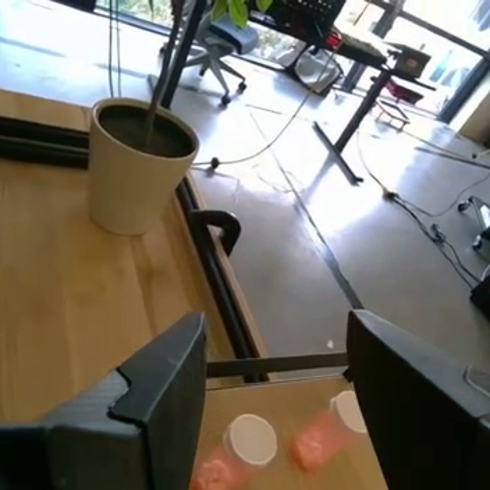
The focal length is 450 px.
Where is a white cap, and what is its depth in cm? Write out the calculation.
Location: (249, 436)
Endpoints: (233, 420), (271, 459)
Size in the image = √((271 − 233)² + (459 − 420)²) = 54 px
True size ≈ 2.7 cm
Depth = focal length × true size ÷ size in the image = 450 × 2.7 ÷ 54 = 22.5 cm
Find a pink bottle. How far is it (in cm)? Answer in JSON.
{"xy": [336, 426], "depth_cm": 26.8}
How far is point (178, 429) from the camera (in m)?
0.074
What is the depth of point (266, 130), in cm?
333.3
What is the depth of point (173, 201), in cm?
71.4
